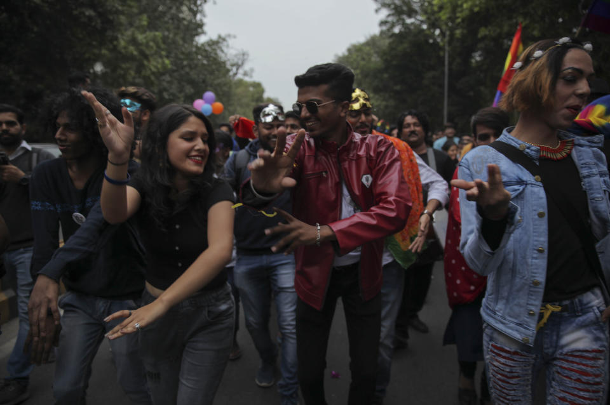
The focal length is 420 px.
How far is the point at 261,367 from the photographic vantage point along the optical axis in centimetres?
365

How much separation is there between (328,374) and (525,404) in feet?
6.89

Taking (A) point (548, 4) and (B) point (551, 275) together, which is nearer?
(B) point (551, 275)

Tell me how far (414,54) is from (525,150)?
2867 centimetres

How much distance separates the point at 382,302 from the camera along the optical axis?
3.23 meters

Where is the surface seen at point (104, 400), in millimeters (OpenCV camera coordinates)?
(-1616, 1600, 3420)

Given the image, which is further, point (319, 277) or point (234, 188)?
point (234, 188)

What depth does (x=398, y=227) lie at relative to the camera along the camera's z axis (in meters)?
2.19

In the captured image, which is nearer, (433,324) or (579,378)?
(579,378)

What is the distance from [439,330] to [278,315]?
7.32 feet

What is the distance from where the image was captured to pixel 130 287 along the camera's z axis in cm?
251

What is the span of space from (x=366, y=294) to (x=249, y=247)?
133 centimetres

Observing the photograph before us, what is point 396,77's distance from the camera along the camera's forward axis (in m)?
28.9

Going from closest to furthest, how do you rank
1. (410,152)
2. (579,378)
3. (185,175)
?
(579,378) → (185,175) → (410,152)

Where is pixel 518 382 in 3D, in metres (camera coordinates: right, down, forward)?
(0.99, 0.83, 1.96)

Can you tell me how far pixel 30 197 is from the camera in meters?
2.51

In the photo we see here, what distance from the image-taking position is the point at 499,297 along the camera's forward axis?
203cm

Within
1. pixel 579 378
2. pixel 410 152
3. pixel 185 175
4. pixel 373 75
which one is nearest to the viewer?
pixel 579 378

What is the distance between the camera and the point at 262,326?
3.51 m

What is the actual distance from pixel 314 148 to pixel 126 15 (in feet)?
54.2

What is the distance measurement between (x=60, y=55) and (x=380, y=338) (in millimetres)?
14278

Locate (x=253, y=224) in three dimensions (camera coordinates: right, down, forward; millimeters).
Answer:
(-431, 185, 3572)

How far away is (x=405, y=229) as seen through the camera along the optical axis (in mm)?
3234
